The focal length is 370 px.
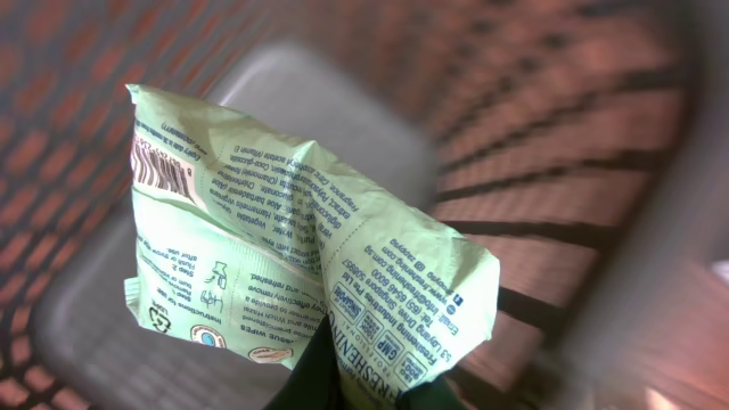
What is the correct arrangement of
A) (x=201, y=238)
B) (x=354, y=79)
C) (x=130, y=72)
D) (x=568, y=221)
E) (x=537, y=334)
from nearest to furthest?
(x=201, y=238)
(x=537, y=334)
(x=568, y=221)
(x=130, y=72)
(x=354, y=79)

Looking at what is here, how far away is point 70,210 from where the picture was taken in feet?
0.915

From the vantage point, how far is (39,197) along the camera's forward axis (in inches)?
9.84

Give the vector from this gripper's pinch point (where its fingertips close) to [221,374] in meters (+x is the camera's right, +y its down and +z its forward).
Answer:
(-0.128, 0.116, 0.233)

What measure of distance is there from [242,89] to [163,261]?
0.293m

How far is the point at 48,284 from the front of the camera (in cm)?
30.4

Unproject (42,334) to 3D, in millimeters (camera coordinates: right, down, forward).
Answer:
(-273, 109, 310)

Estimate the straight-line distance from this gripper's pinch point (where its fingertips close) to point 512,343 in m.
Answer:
0.071

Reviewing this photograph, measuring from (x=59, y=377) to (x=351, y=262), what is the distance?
1.200ft

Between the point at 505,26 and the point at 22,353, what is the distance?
1.374ft

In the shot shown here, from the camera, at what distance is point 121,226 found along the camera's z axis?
0.326 meters

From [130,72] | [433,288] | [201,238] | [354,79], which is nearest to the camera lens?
[433,288]

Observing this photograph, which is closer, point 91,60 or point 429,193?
point 91,60

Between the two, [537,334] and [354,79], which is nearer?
[537,334]

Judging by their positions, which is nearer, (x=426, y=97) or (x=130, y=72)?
(x=130, y=72)

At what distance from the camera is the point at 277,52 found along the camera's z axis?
1.150 ft

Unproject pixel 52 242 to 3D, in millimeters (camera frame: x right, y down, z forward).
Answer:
(-242, 28, 283)

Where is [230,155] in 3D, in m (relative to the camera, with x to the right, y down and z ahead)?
(-0.030, -0.011, 0.081)

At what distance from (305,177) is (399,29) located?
0.208 m

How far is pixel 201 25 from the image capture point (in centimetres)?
27.7

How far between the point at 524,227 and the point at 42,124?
11.16 inches

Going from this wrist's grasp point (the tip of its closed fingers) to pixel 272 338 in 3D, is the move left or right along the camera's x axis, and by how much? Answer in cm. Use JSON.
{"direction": "left", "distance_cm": 2.3}

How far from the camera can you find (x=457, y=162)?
1.049ft

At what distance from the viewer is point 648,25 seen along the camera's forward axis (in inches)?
5.67

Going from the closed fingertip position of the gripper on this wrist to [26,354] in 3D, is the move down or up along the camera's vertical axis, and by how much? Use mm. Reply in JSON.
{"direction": "down", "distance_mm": 87}

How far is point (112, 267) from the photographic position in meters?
0.325

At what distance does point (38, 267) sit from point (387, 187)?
0.291 meters
